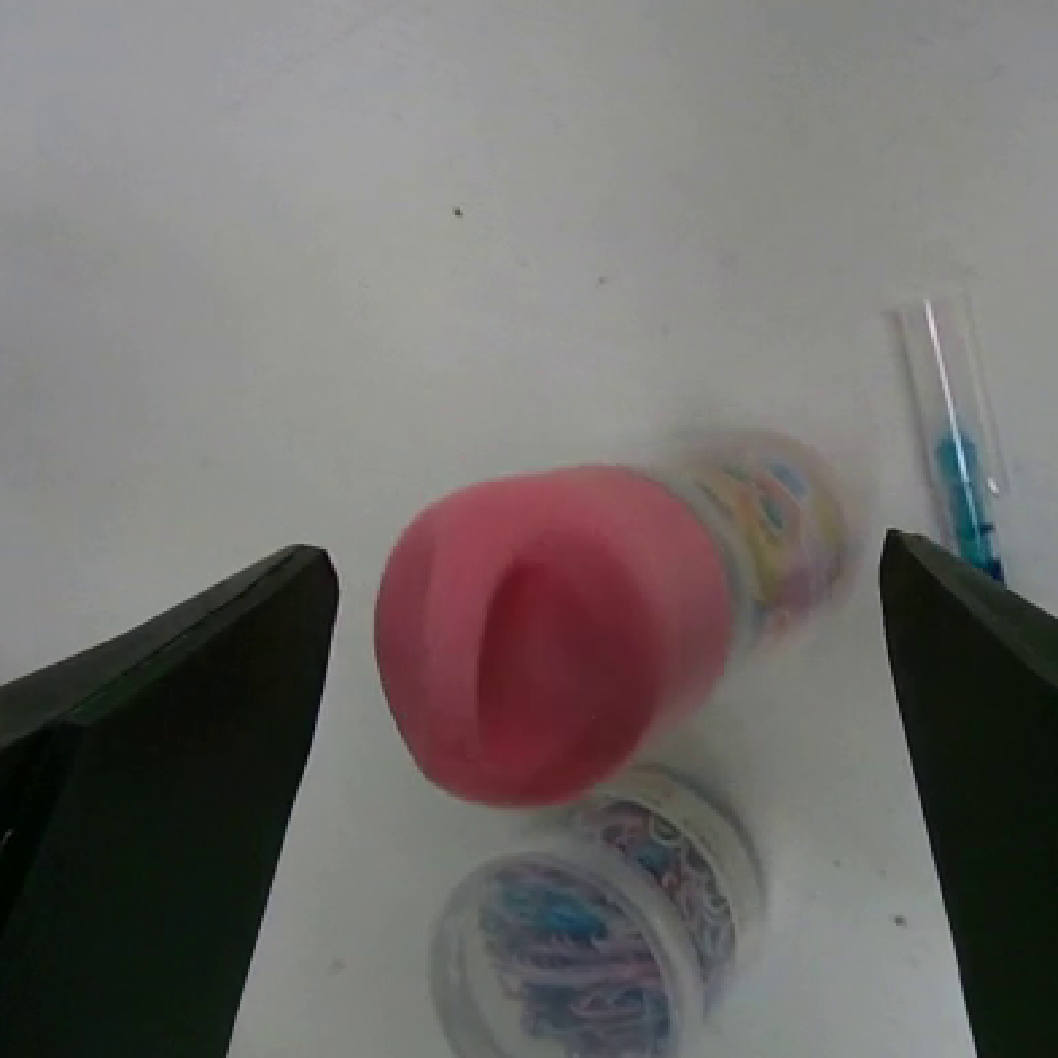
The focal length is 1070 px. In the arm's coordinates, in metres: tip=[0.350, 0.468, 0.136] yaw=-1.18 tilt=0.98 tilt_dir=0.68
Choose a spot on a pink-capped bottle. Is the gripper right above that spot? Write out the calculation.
Pink-capped bottle: at (561, 628)
Spot straight below the gripper: (606, 562)
Offset right in the image ≈ 0.003 m
Offset up in the image ≈ -0.007 m
Image right, in the arm's axes = (cos(yaw), sin(yaw)) = (cos(-1.18), sin(-1.18)) = (0.381, -0.925)
Image up, in the arm's axes = (-sin(yaw), cos(yaw)) = (0.925, 0.381)
Move = offset right × image right + offset up × image up = 0.003 × (0.381, -0.925) + (-0.007) × (0.925, 0.381) = (-0.005, -0.005) m
Goal = tip + move = (0.350, 0.468) + (-0.005, -0.005) = (0.345, 0.463) m
Distance to move = √((-0.005)² + (-0.005)²) = 0.007 m
Lined up (within 0.02 m)? 0.007 < 0.02, so yes
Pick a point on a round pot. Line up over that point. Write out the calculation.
Round pot: at (598, 957)
Spot straight below the gripper: (606, 562)
Offset right in the image ≈ -0.035 m
Offset up in the image ≈ -0.086 m
Image right, in the arm's axes = (cos(yaw), sin(yaw)) = (cos(-1.18), sin(-1.18)) = (0.381, -0.925)
Image up, in the arm's axes = (-sin(yaw), cos(yaw)) = (0.925, 0.381)
Move = offset right × image right + offset up × image up = -0.035 × (0.381, -0.925) + (-0.086) × (0.925, 0.381) = (-0.093, 0.000) m
Goal = tip + move = (0.350, 0.468) + (-0.093, 0.000) = (0.257, 0.468) m
Distance to move = √((-0.093)² + 0.000²) = 0.093 m
Lined up to begin with (within 0.02 m)? 0.093 ≥ 0.02, so no
